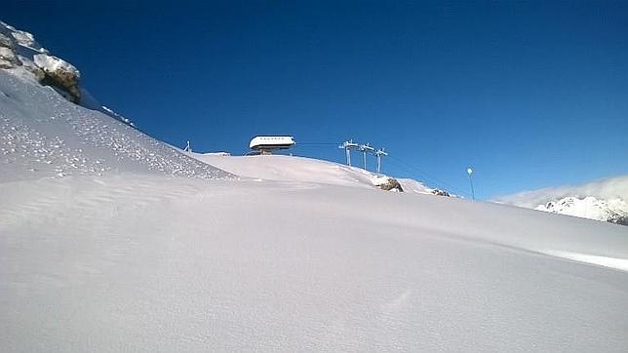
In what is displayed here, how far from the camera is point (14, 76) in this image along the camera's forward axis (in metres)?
17.4

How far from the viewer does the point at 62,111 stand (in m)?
16.7

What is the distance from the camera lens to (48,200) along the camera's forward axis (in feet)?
22.5

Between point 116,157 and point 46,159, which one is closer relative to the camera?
point 46,159

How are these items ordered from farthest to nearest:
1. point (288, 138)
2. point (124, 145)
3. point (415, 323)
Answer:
point (288, 138)
point (124, 145)
point (415, 323)

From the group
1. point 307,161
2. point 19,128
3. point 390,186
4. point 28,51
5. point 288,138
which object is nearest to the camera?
point 19,128

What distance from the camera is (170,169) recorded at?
15562 mm

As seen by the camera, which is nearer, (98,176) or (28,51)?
(98,176)

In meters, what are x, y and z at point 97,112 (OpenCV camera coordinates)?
(-12.04, -3.54, 20.00)

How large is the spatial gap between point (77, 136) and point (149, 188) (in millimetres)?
8146

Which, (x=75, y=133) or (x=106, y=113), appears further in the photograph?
(x=106, y=113)

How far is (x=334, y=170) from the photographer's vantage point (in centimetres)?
3606

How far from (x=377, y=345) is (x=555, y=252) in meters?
5.38

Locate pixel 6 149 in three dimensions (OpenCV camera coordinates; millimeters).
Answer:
(-9173, -800, 10750)

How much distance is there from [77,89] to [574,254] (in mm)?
24273

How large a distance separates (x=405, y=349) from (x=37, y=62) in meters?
24.9

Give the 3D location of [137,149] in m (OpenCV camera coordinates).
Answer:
(-8.04, -1.22, 16.47)

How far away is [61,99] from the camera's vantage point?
18141 mm

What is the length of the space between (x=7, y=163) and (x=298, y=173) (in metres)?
24.4

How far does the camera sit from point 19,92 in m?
16.0

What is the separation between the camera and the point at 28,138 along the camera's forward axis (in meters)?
12.2

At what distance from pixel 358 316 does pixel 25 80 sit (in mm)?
21598

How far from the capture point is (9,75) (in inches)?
675
